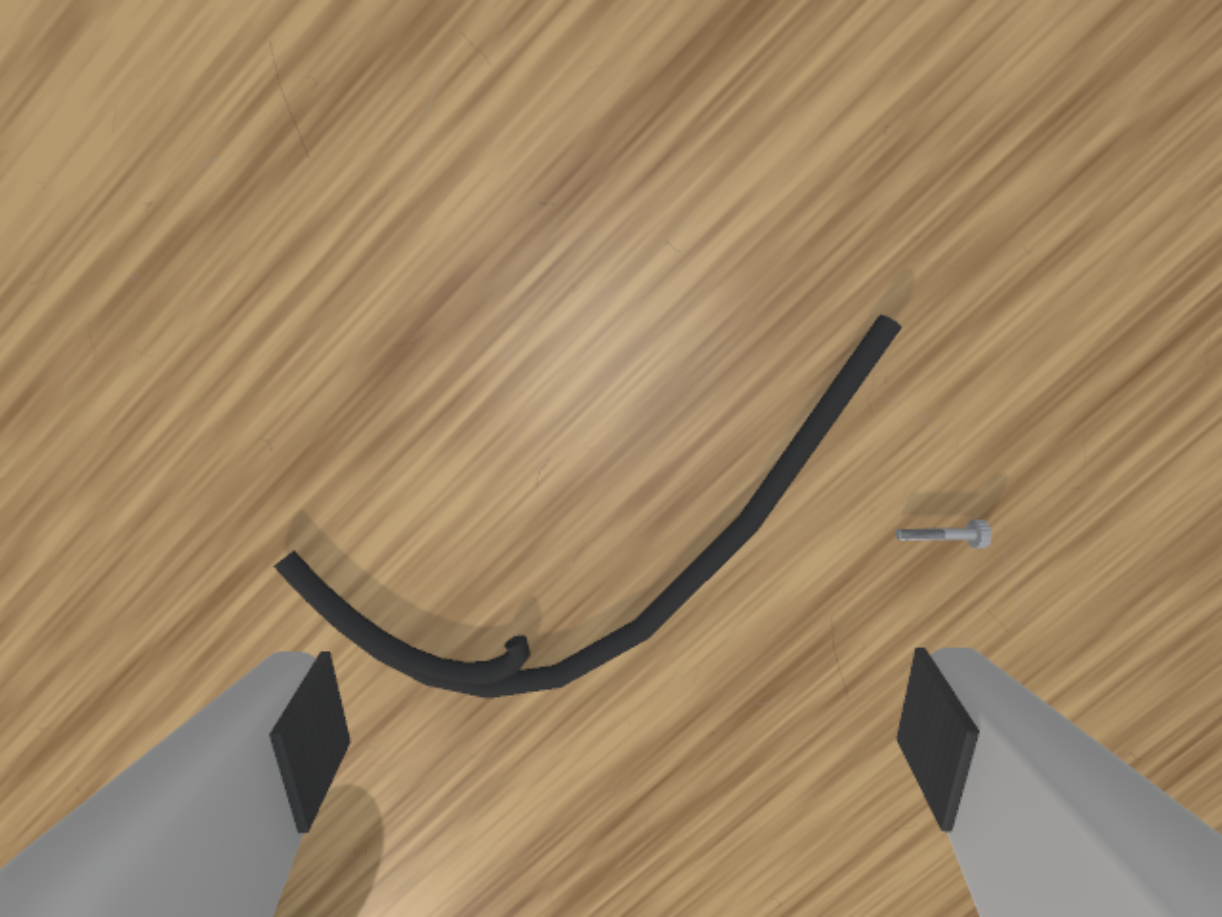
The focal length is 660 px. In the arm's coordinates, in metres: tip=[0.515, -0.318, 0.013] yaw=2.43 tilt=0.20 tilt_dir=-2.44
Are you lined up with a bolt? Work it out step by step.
Bolt: at (970, 533)
Where the gripper would land: (609, 520)
Gap right in the picture ≈ 0.090 m
Gap up in the picture ≈ -0.004 m
Picture right, in the arm's axes = (cos(yaw), sin(yaw)) = (cos(2.43), sin(2.43)) = (-0.757, 0.653)
Picture up, in the arm's axes = (-sin(yaw), cos(yaw)) = (-0.653, -0.757)
Move = gap right · picture right + gap up · picture up = 0.090 · (-0.757, 0.653) + (-0.004) · (-0.653, -0.757) = (-0.066, 0.062) m
New position = tip + move = (0.515, -0.318) + (-0.066, 0.062) = (0.449, -0.256) m
Length of the move = √((-0.066)² + 0.062²) = 0.091 m
Lined up (within 0.02 m)? 0.091 ≥ 0.02, so no
